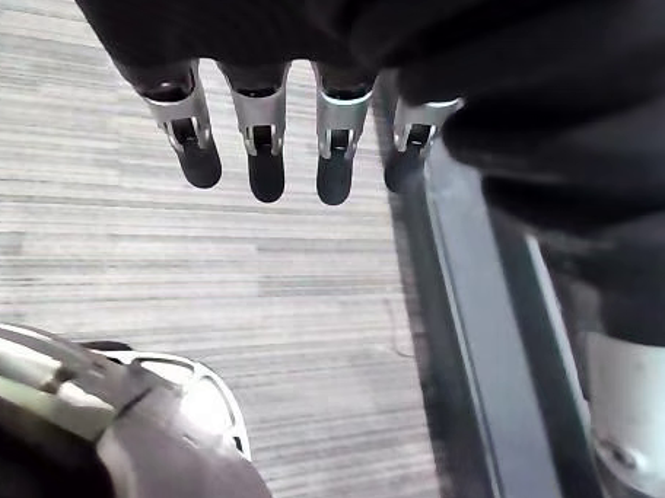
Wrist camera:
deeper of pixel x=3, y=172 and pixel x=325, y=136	Pixel x=3, y=172.
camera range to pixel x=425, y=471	0.631 m.
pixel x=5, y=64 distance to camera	0.624 m.
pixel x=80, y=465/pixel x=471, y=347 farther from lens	Pixel x=471, y=347.
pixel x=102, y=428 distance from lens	0.171 m.
